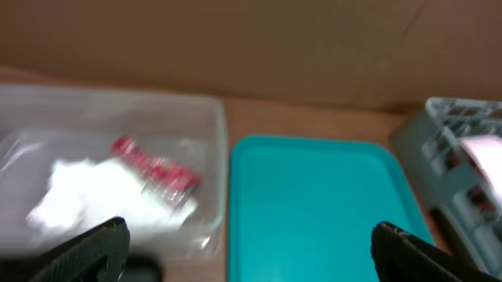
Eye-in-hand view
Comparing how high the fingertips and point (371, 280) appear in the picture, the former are higher.
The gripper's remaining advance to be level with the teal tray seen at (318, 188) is 273 millimetres.
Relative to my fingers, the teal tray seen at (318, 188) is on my right.
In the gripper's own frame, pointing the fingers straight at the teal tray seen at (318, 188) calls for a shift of 110 millimetres right and 181 millimetres down.
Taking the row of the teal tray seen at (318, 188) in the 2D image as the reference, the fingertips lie below it.
